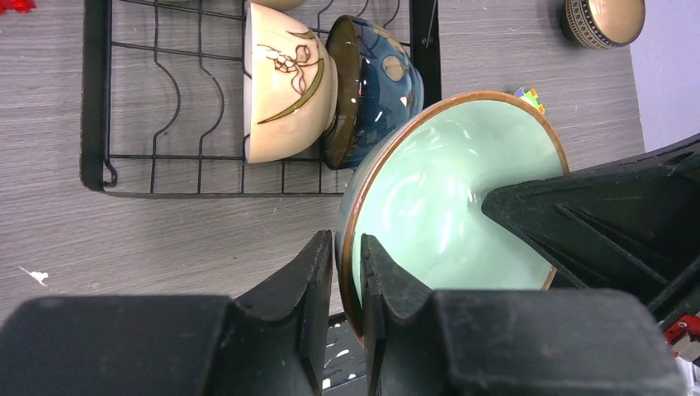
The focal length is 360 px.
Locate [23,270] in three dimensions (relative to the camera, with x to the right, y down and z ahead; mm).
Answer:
(-252, 54, 273)

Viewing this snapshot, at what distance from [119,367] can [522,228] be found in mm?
178

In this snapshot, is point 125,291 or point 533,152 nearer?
point 533,152

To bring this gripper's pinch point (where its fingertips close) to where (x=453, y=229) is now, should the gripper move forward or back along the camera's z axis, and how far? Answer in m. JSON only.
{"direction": "forward", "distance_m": 0.035}

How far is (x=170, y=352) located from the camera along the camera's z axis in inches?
1.23

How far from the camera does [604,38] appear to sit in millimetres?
444

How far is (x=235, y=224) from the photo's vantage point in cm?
33.1

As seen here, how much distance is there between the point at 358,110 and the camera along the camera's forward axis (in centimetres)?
24.3

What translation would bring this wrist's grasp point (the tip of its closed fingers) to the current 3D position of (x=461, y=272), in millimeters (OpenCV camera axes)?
(60, 20, 35)

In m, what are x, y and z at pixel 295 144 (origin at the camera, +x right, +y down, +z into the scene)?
(-0.039, -0.041, 0.261)

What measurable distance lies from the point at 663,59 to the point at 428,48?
44.3 cm

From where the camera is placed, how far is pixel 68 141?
0.286m

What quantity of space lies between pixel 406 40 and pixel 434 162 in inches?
11.27

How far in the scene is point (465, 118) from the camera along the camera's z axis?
0.499 feet

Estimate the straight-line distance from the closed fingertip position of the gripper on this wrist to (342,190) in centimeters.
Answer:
22.3

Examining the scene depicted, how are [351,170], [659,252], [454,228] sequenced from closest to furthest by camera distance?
1. [659,252]
2. [454,228]
3. [351,170]

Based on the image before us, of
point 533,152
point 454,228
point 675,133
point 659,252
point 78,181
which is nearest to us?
point 659,252

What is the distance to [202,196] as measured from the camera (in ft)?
1.051

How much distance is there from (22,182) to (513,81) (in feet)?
1.714

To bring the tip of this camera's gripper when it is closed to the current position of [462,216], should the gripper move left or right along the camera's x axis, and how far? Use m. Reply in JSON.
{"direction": "right", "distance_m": 0.061}

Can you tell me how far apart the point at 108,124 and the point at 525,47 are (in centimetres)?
48.8

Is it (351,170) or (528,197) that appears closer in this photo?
(528,197)

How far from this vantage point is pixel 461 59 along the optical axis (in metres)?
0.432

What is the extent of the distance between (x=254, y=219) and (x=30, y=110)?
0.635 ft

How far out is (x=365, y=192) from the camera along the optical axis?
12.3 cm

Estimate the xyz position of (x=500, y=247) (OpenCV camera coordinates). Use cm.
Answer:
(7.8, 2.4, 18.5)

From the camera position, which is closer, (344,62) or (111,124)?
(344,62)
